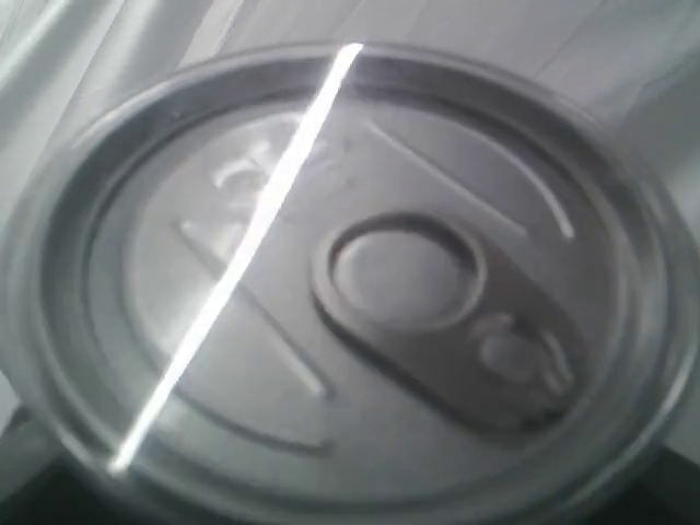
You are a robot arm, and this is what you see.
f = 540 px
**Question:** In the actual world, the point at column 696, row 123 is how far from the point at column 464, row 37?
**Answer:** roughly 240 mm

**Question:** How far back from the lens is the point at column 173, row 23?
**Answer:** 807 mm.

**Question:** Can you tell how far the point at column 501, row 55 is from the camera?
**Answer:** I'd estimate 558 mm.

